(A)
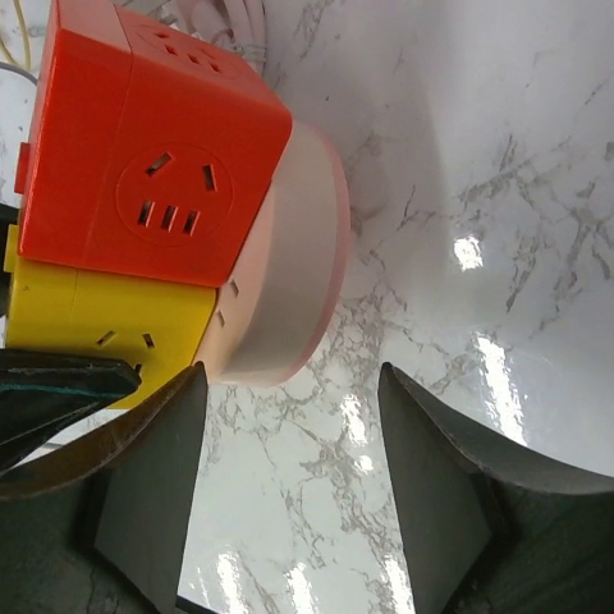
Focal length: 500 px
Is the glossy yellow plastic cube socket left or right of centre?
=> Left
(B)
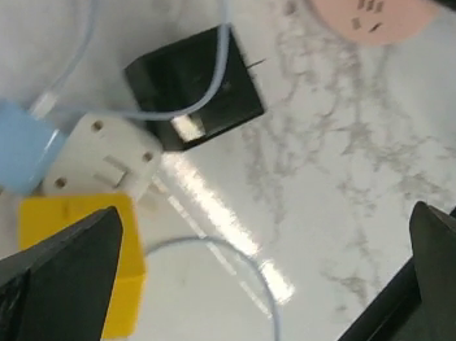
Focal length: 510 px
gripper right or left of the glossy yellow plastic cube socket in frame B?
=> Right
